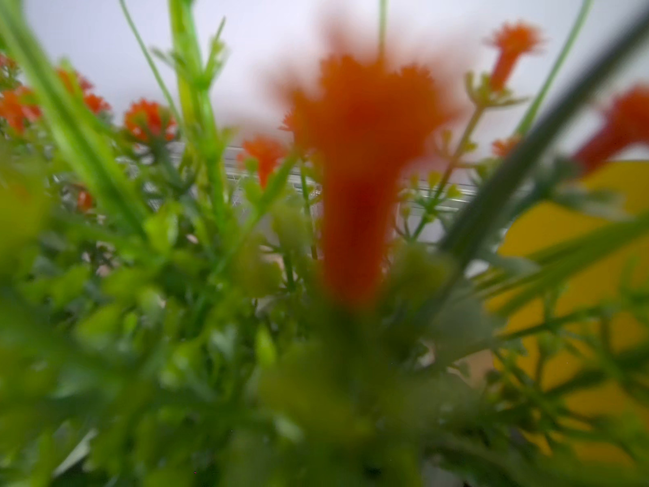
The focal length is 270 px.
<question>how far away is the point at x=167, y=434 from the camera in this shot
Answer in mm.</question>
<answer>64 mm.</answer>
<question>Please give distance of the point at x=544, y=427 from the point at x=513, y=464. Answer in mm.</question>
<answer>It comes to 59 mm.</answer>
<question>Tell me the distance from the viewpoint to the point at x=176, y=393. Answer in mm.</question>
<answer>Maybe 66 mm.</answer>
<question>How far into the scene is the point at x=428, y=373, counting from the camera (mm)?</question>
<answer>Around 73 mm.</answer>
<question>Report the depth value at the point at x=481, y=462. Answer in mm.</question>
<answer>Its depth is about 73 mm.</answer>
<question>For this image, is the point at x=190, y=432 less than 30 mm away from the camera?</question>
<answer>No.</answer>
